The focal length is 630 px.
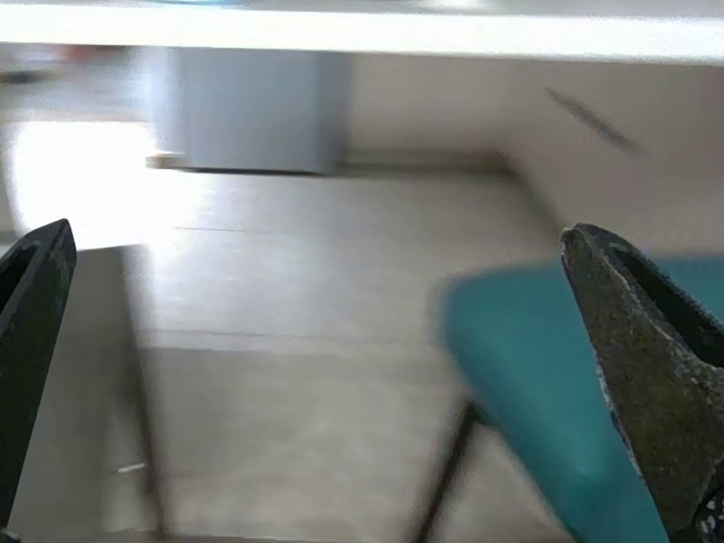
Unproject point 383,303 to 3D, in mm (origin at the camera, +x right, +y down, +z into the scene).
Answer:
(50, 85, 1679)

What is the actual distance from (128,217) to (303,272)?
69.7 cm

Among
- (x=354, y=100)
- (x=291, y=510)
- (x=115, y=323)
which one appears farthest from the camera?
(x=354, y=100)

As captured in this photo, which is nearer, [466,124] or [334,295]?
[334,295]

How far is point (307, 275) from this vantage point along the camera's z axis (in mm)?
1777

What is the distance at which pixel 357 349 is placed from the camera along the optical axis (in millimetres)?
1509

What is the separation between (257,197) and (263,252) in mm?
410

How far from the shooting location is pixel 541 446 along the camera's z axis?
0.488 meters

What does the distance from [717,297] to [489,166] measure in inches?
76.75

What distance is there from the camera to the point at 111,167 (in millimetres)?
2413

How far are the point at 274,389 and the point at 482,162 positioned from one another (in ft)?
5.011

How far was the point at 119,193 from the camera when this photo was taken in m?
2.197

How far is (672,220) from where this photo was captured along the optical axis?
4.603ft

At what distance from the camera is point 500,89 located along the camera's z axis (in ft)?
7.992

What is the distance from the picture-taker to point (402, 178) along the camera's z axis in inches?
94.35

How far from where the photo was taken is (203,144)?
2.353m

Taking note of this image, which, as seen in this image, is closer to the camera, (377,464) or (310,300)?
(377,464)

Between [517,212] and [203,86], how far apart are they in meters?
1.195

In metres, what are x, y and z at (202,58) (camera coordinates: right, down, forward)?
(-0.570, -0.759, 2.177)

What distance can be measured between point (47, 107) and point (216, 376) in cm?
240.8

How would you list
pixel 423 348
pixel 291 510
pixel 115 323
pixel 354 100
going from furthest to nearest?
1. pixel 354 100
2. pixel 423 348
3. pixel 291 510
4. pixel 115 323

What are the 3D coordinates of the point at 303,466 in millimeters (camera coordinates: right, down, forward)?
(-113, 369, 1193)

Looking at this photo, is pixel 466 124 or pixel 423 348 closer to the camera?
pixel 423 348
